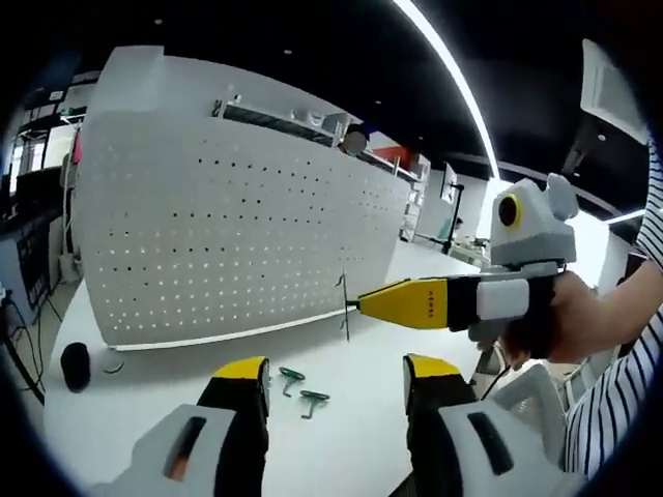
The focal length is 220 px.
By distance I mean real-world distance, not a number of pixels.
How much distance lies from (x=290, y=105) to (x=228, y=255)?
10.104ft

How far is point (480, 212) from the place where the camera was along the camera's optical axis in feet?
13.902

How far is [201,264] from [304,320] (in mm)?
267

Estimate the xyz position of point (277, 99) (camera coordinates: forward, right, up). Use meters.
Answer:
(2.358, -0.767, 2.118)

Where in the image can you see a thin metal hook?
(345, 308)

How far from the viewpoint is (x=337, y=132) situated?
2.628 m

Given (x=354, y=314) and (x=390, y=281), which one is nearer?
(x=354, y=314)

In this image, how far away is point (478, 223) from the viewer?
13.985 ft

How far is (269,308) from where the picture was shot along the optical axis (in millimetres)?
405

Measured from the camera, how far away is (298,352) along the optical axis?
0.380 m

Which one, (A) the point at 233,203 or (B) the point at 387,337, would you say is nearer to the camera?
(A) the point at 233,203

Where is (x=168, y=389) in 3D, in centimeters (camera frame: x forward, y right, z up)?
(20.4, -23.9, -19.4)

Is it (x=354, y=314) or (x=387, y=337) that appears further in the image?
(x=354, y=314)

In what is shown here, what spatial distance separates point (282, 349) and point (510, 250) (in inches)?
15.17

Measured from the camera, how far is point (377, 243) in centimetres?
55.9

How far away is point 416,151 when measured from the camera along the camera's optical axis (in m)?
4.233

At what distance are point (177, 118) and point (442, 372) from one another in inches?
14.32

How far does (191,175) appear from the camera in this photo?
238mm
